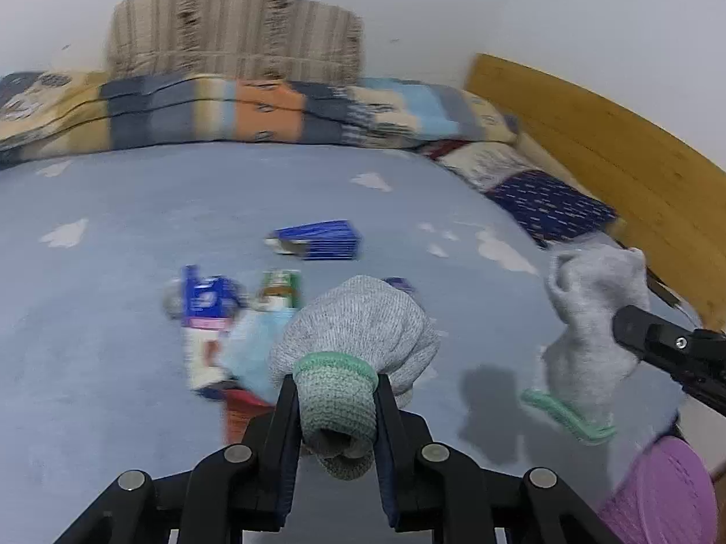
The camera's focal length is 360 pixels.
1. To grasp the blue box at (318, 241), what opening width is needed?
1.9 in
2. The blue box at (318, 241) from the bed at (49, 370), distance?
13.0 in
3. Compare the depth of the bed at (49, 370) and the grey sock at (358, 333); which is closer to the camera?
the grey sock
